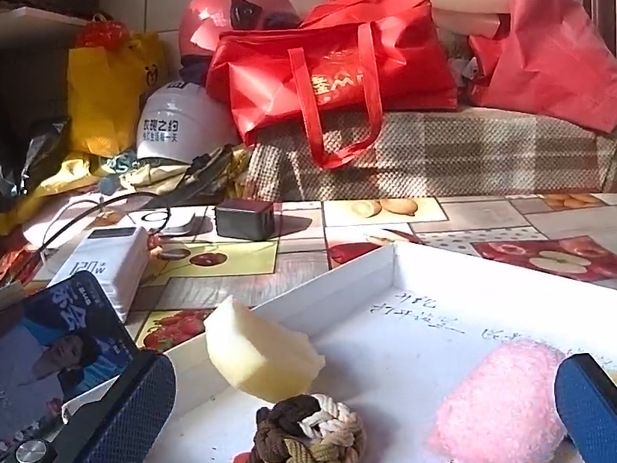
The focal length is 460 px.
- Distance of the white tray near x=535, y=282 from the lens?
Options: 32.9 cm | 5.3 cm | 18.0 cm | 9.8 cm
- 32.9 cm
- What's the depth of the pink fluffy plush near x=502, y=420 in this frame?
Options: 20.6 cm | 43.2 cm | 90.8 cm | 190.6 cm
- 20.6 cm
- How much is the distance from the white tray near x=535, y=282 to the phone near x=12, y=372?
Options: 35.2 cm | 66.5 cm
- 35.2 cm
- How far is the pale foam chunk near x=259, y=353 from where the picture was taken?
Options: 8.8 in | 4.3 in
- 8.8 in
